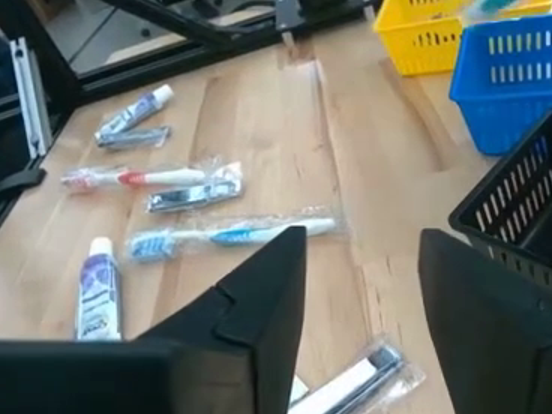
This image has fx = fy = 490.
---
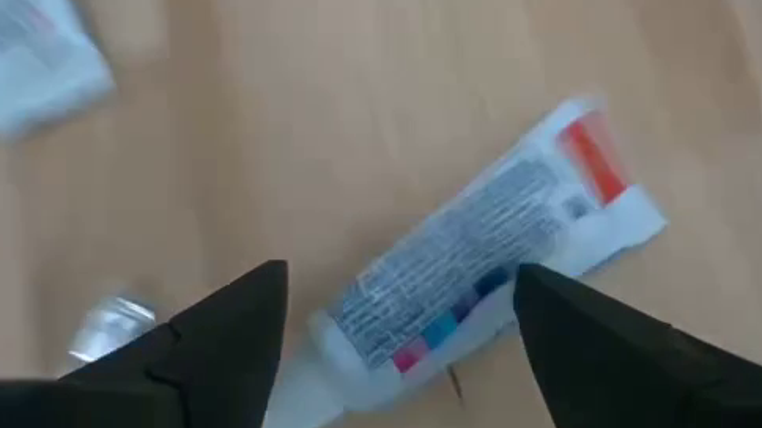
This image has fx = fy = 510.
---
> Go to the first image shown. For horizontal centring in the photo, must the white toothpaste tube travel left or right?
right
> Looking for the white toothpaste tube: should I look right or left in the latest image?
right
